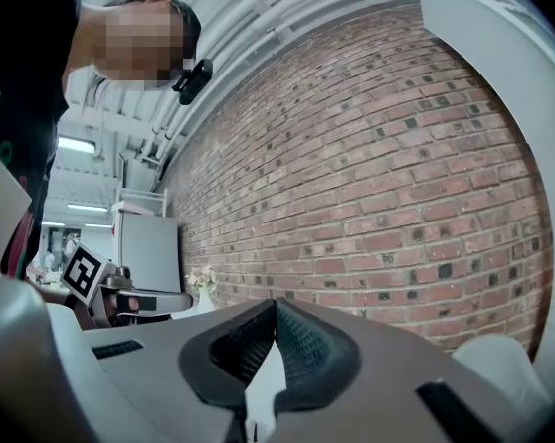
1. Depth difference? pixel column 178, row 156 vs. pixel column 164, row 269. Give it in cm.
74.6 cm
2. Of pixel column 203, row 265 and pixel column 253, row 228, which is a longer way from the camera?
pixel column 203, row 265
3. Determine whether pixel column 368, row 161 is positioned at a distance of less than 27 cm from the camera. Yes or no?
no
